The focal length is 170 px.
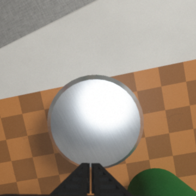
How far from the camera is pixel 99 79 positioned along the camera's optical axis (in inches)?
5.73

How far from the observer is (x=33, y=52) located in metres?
0.178

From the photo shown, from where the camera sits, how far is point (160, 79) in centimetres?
18.1

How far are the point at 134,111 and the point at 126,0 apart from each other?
0.112 metres

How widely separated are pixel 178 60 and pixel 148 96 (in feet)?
0.152

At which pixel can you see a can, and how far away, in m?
[95, 121], 0.148 m

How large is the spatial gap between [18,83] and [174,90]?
164mm

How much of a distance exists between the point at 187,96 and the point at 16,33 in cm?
88.2

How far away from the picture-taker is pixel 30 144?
0.185 metres

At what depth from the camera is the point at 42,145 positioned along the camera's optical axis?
18.5cm

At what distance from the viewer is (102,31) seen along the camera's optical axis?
178mm

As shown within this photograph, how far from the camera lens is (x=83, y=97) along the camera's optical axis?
146 mm

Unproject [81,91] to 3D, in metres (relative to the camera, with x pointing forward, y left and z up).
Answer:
(0.146, 0.014, 0.006)

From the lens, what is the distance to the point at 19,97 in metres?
0.180

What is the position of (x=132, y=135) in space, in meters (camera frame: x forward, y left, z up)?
(0.150, -0.029, -0.032)
